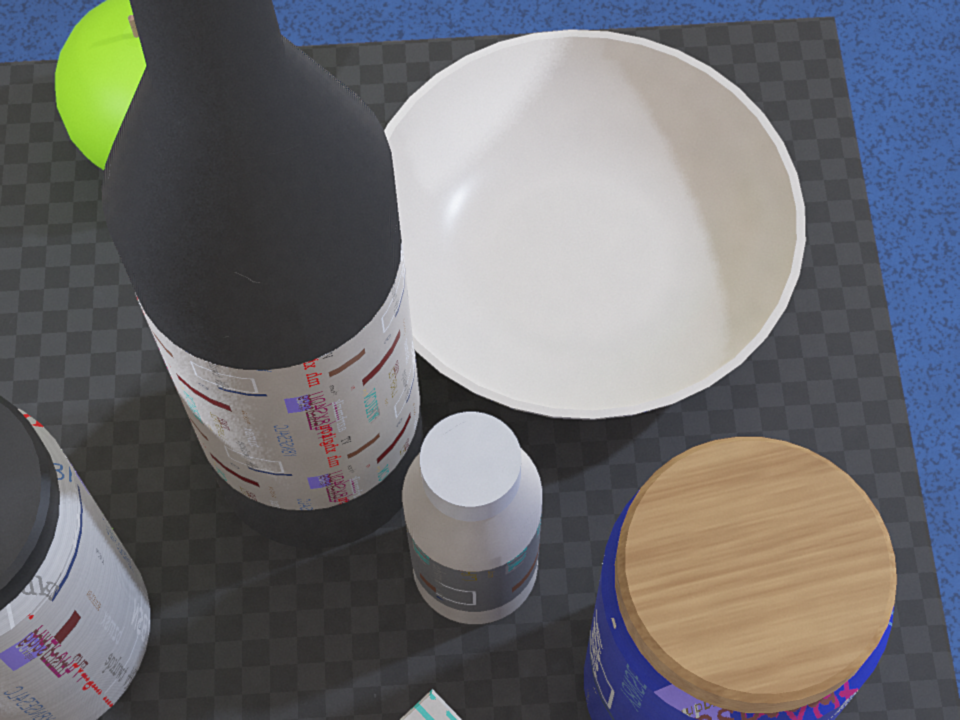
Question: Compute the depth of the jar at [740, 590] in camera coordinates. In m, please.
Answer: 0.438

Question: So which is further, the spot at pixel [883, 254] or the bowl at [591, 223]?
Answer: spot at pixel [883, 254]

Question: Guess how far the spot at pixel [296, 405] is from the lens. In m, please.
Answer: 0.469

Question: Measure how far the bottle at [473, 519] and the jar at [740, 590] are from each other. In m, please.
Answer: 0.091

